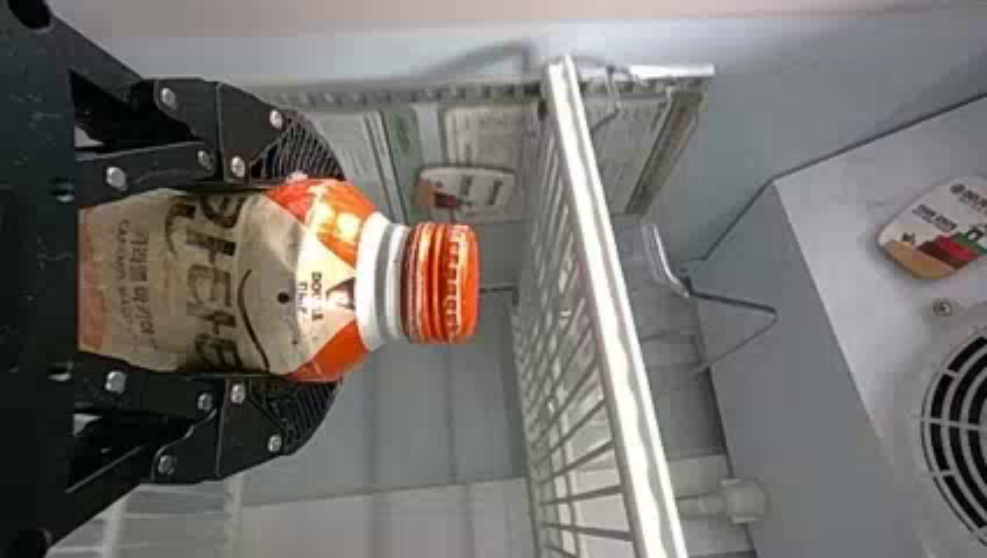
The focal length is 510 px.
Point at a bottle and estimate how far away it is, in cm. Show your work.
Position in the image: (273, 280)
Edges: (279, 187), (279, 373)
Apparent size = 373 − 187 = 186 px
True size ≈ 5.1 cm
Depth = focal length × true size / apparent size = 510 × 5.1 / 186 = 14.0 cm
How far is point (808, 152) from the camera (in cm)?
38.1
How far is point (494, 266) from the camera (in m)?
0.497
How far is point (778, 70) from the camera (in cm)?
30.4
